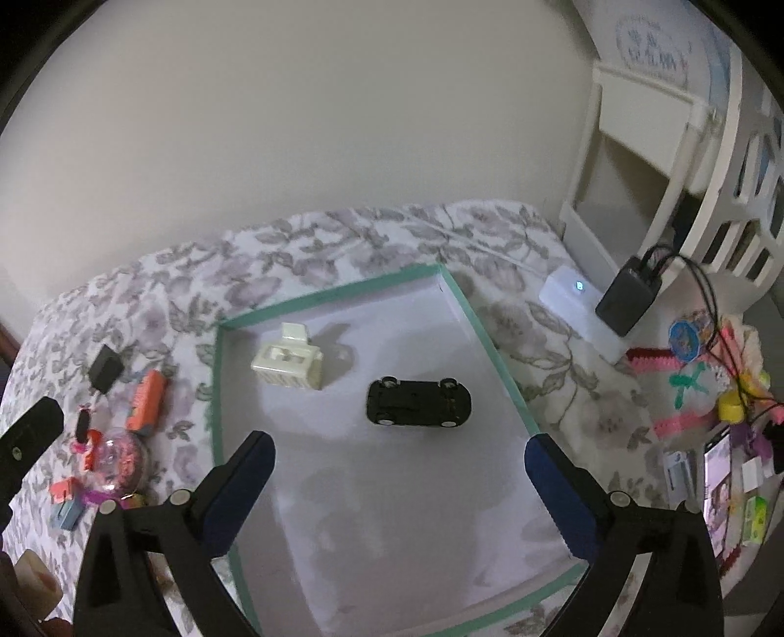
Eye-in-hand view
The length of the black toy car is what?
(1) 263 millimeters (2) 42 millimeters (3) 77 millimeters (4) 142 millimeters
3
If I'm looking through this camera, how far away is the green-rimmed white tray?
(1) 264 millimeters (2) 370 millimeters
1
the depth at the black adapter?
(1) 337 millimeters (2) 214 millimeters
2
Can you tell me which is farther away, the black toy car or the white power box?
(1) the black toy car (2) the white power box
2
